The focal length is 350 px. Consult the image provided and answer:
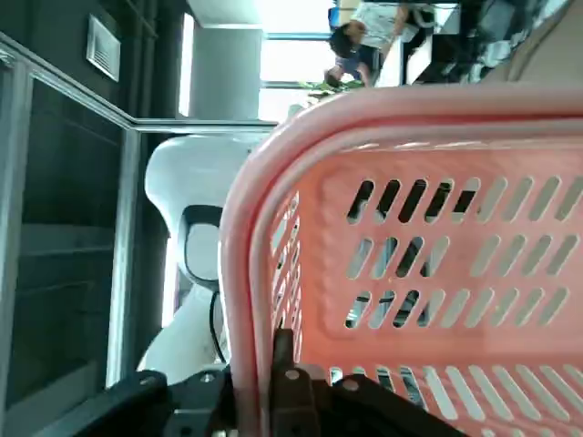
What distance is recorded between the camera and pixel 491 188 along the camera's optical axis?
249mm

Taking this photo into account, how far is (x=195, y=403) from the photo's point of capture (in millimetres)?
94

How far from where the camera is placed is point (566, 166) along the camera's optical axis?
239mm

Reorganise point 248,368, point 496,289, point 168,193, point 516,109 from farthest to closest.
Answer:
1. point 168,193
2. point 496,289
3. point 248,368
4. point 516,109

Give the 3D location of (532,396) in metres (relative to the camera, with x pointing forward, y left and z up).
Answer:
(0.236, -0.162, -0.119)

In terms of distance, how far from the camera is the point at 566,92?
83 millimetres

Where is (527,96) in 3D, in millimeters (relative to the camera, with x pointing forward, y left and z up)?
(84, -56, 30)

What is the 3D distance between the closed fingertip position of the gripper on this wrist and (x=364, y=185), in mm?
143

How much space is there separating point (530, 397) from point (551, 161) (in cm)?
16.0

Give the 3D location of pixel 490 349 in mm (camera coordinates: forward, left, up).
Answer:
(276, -156, -102)

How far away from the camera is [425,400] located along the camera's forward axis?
0.235 meters

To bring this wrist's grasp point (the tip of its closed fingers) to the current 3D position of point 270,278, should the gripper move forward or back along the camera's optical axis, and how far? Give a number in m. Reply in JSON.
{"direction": "back", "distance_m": 0.052}

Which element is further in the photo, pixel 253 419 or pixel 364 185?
pixel 364 185

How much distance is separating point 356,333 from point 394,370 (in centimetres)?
3.9

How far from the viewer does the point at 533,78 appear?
2.308ft

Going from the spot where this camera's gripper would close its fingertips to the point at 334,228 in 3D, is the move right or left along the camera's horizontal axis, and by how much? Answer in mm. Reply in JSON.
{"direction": "right", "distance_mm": 40}

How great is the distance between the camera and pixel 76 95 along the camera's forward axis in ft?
3.341

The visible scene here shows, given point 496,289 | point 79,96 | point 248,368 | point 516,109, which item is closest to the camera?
point 516,109

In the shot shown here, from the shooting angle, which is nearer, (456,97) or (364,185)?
(456,97)

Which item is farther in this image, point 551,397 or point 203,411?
point 551,397

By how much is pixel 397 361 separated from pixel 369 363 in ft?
0.073

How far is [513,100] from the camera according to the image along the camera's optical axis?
0.277ft

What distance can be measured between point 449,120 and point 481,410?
8.68 inches

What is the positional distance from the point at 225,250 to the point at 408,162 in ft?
0.587

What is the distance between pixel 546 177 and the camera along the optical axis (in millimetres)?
243

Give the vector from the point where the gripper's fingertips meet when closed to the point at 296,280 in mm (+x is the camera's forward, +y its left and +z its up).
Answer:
(78, -11, 14)

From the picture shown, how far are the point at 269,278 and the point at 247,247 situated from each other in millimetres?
13
